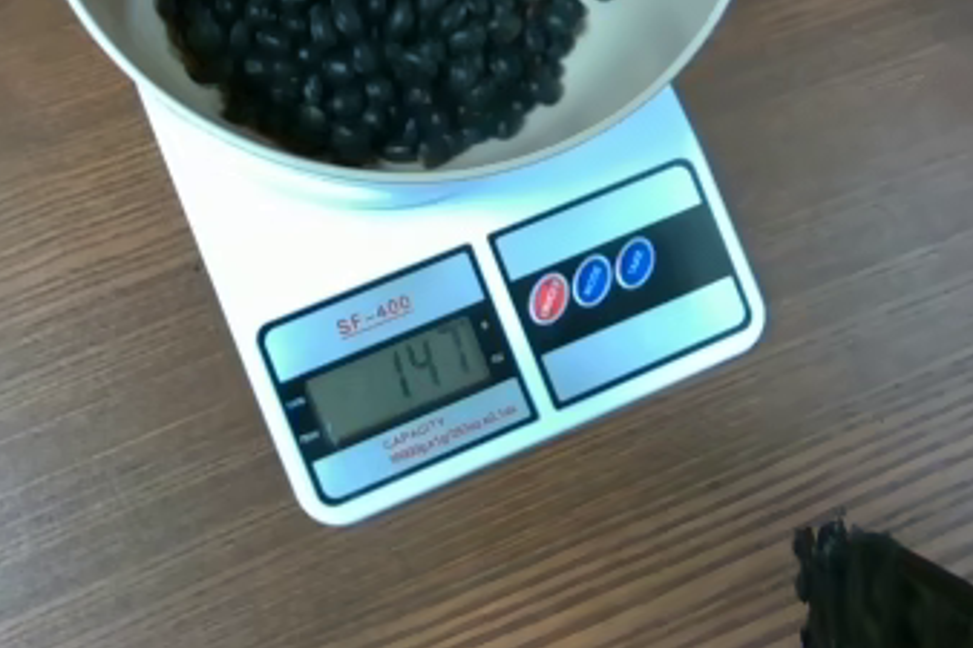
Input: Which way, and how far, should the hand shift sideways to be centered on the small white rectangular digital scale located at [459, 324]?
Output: 19mm right
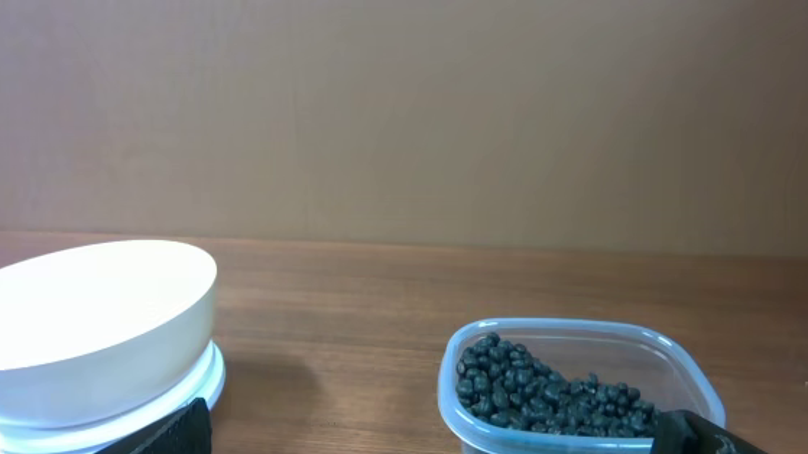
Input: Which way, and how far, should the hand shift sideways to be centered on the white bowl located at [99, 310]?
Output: 278mm left
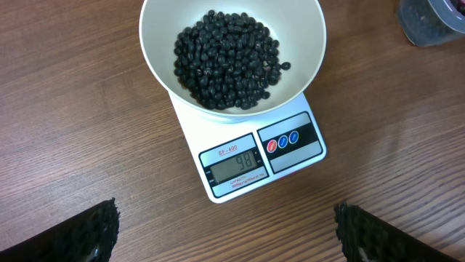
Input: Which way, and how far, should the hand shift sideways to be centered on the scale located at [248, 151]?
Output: 17mm right
